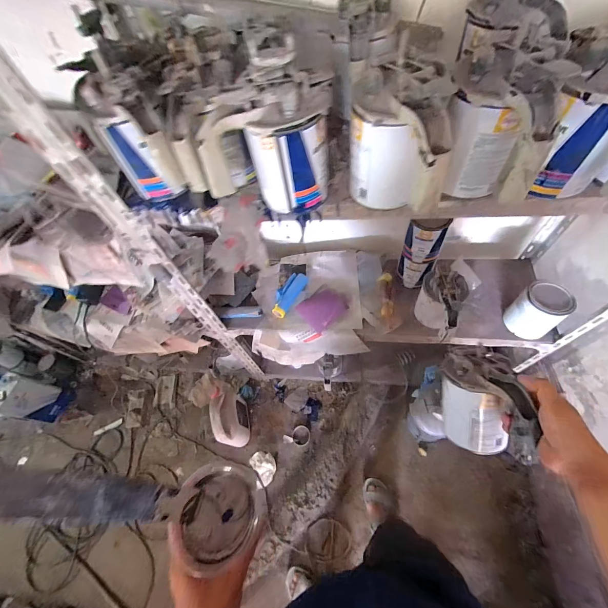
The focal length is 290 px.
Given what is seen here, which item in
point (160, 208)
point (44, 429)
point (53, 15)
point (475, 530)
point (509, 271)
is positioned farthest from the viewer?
point (44, 429)

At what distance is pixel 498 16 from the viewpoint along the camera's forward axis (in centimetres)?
40.7

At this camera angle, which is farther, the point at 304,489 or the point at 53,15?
the point at 304,489

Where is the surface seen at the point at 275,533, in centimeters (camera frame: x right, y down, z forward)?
(-11.0, 86.9, 108.3)

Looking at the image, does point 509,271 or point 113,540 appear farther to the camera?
point 113,540

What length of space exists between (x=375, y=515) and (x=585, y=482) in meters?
0.983

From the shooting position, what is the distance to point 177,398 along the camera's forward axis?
4.750 feet

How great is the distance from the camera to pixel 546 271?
3.210 feet

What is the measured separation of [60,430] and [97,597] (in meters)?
0.720

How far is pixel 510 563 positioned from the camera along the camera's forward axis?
1.014 meters

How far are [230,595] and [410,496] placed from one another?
43.50 inches

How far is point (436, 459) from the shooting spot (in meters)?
1.230

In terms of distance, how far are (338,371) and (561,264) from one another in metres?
0.880

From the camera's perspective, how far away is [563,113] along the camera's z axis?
32.7cm

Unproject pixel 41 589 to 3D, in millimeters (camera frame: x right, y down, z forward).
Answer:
(-1054, 1147, 1147)

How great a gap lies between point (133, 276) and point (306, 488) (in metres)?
1.012

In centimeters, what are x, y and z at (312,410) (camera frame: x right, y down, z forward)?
(4.0, 50.3, 134.6)

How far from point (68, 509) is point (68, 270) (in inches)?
24.89

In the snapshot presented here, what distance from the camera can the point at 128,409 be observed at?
1.387 m

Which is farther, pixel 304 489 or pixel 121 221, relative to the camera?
pixel 304 489

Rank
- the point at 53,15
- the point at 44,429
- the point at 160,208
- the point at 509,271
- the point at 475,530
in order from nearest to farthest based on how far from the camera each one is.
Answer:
the point at 160,208
the point at 53,15
the point at 509,271
the point at 475,530
the point at 44,429

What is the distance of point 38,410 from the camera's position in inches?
53.89

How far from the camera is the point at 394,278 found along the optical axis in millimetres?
971
